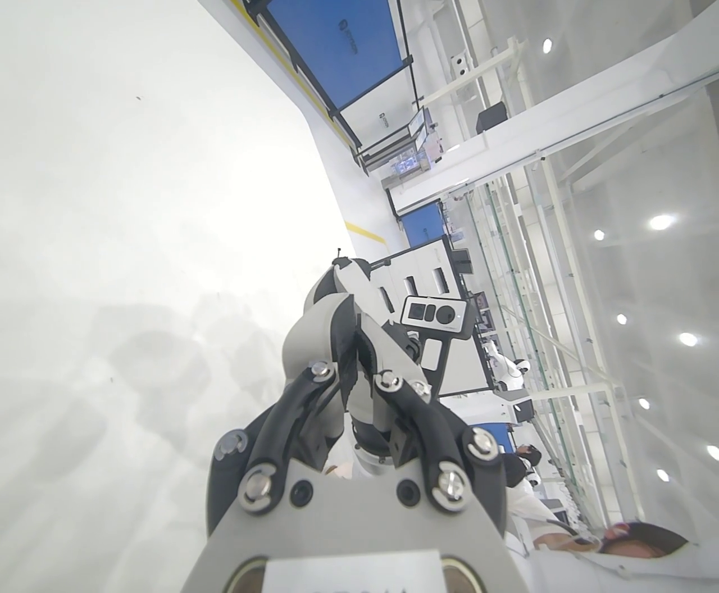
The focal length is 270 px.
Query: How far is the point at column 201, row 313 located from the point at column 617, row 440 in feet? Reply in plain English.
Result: The segment joining the point at column 201, row 313 and the point at column 617, row 440 has a length of 18.7ft.
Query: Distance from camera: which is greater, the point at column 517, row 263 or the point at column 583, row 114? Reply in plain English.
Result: Of the point at column 517, row 263 and the point at column 583, row 114, the more remote from the camera is the point at column 517, row 263.
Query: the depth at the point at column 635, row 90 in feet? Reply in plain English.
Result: Relative to the camera, the point at column 635, row 90 sits at a depth of 6.8ft.
